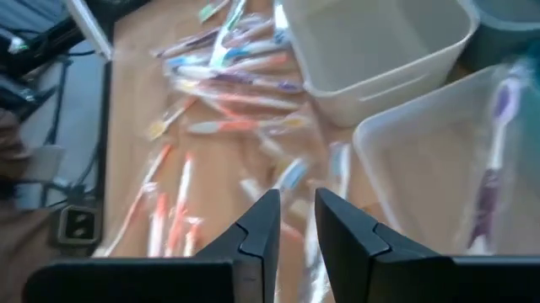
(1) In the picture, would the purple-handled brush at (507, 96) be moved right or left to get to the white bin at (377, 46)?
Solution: Left.
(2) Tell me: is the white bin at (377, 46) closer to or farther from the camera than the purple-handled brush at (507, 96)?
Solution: Farther.
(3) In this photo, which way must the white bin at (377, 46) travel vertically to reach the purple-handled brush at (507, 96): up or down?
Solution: Down.
